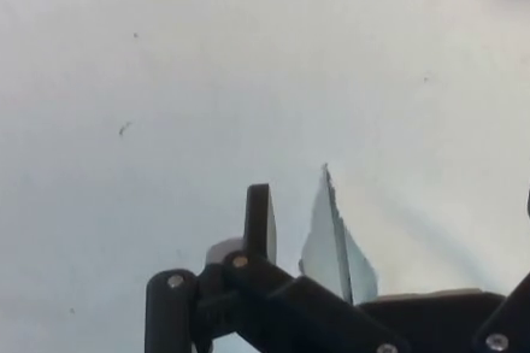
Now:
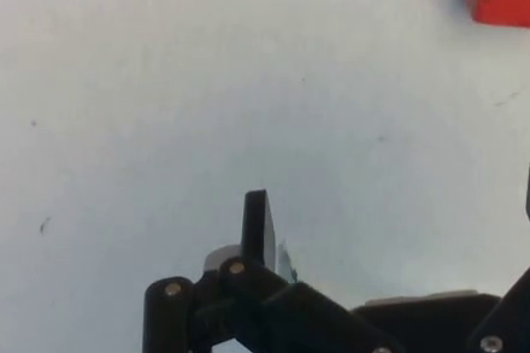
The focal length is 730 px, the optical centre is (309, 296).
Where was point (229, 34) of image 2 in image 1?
out of view
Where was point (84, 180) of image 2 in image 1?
[168, 90]
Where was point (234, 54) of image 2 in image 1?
out of view
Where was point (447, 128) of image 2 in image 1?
[482, 75]
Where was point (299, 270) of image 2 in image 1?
[336, 190]
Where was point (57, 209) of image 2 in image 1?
[138, 114]
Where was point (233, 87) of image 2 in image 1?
[312, 21]
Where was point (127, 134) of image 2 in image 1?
[213, 53]
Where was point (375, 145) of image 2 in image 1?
[420, 84]
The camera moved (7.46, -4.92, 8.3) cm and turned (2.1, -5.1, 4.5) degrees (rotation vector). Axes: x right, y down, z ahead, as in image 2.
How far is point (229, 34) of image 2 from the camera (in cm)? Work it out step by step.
Same point in image 1: out of view, so can't triangulate
Estimated depth ≈ 39.1 cm
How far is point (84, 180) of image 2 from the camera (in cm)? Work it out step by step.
Same point in image 1: (168, 90)
Lens distortion: small
Corrected for the turn = (168, 90) rotated by (-2.1, 5.1, -4.5) degrees = (221, 130)
Disparity in x = 221 - 84 = 137 px
Pixels from centre = 221 - 309 = -88 px
Depth = (focal length · move right - pixels from centre · move ahead) / disparity = (730 · 7.46 - (-88) · 8.3) / 137 = (5445.8 - (-730.4)) / 137 = 6176.2 / 137 = 45.1 cm
